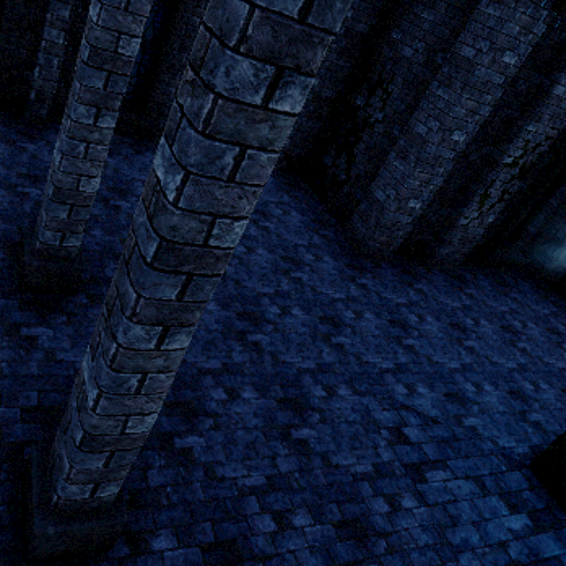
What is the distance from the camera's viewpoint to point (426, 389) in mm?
8424

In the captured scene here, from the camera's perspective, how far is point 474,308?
37.3ft

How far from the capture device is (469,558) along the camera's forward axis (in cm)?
639

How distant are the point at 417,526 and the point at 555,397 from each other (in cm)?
482

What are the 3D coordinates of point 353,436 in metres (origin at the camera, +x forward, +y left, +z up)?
(6.94, -0.81, -1.84)

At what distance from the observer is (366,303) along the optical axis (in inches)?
378

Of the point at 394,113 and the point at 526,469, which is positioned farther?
the point at 394,113

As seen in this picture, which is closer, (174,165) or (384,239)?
(174,165)

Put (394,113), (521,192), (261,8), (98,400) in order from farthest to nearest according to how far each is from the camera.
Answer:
(521,192), (394,113), (98,400), (261,8)

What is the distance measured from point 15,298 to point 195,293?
4059 mm

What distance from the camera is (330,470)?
6358 mm

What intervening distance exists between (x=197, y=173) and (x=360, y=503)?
4887 mm

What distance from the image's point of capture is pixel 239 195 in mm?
2634

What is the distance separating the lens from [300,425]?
6656mm

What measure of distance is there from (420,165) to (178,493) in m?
7.07

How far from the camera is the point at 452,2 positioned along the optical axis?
9.56m

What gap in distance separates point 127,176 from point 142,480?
19.4 feet

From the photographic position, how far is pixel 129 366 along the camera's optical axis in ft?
10.4

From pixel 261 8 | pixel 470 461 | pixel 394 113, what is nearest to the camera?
pixel 261 8

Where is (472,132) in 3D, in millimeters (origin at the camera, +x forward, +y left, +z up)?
(9688, -3377, 2778)

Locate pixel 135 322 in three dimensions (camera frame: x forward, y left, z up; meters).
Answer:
(2.98, 0.86, -0.22)

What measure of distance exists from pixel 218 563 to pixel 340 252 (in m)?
6.74

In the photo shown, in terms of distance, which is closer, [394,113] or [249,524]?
[249,524]
